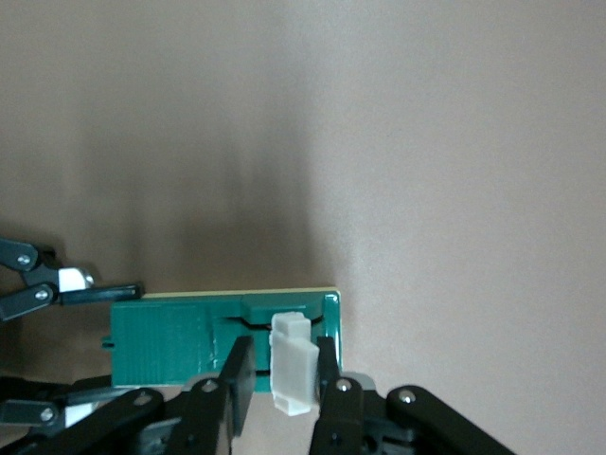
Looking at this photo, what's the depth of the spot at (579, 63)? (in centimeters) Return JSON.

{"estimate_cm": 22.6}

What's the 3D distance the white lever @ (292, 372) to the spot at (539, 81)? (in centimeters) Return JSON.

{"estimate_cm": 22.6}

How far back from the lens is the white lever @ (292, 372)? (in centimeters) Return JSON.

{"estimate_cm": 14.4}

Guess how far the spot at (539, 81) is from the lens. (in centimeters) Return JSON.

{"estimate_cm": 22.5}

